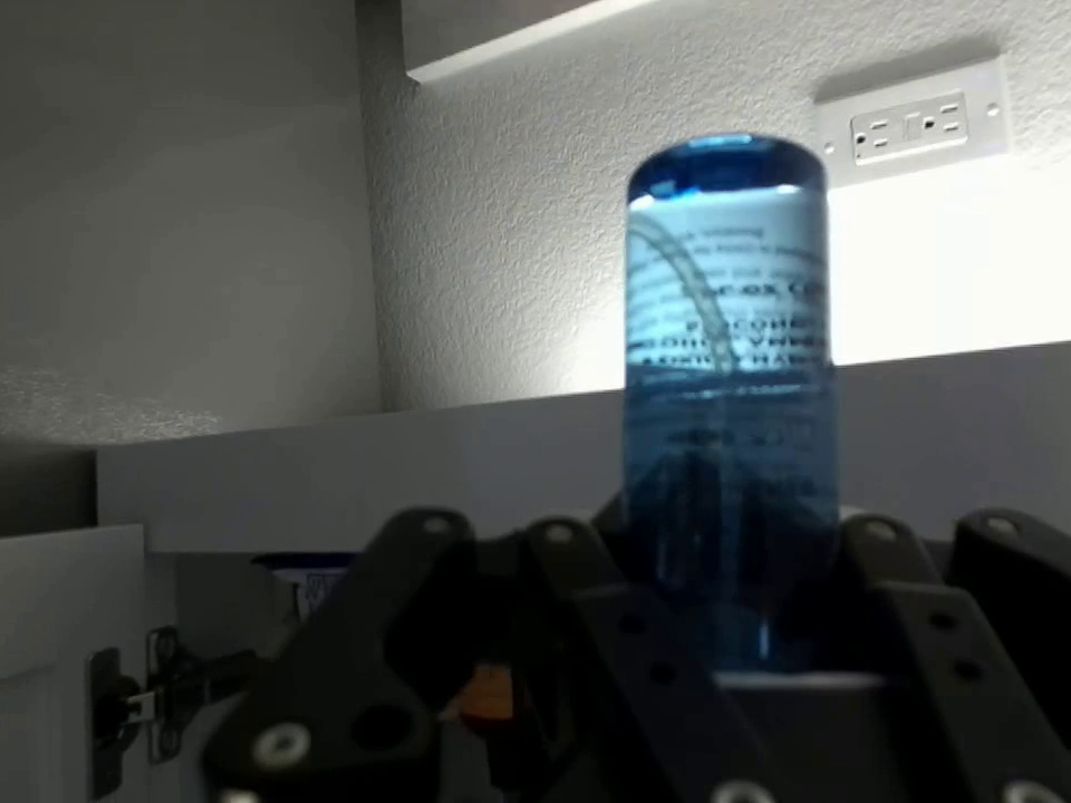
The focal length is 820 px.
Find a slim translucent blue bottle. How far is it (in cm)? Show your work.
Pixel: (731, 431)
Edge pixels: (625, 402), (833, 402)
Apparent span = 833 - 625 = 208 px
True span ~ 3.3 cm
Depth = focal length * true span / apparent span = 820 * 3.3 / 208 = 13.0 cm
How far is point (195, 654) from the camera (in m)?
0.44
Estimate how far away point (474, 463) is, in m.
0.32
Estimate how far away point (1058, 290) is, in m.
0.48
